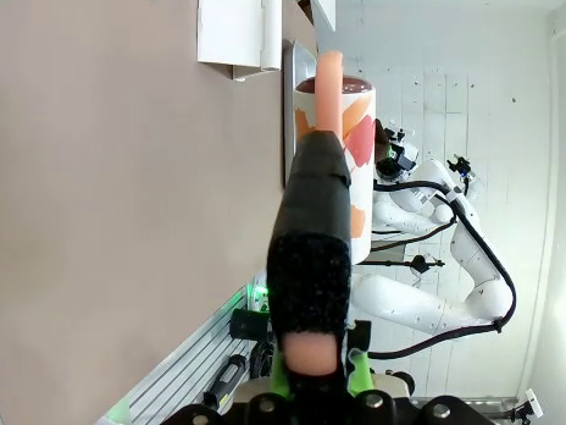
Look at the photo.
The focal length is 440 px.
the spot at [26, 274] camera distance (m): 0.268
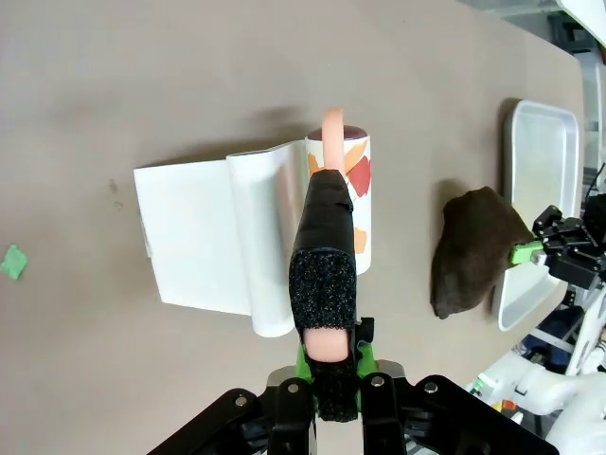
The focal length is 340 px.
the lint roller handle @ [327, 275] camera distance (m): 0.090
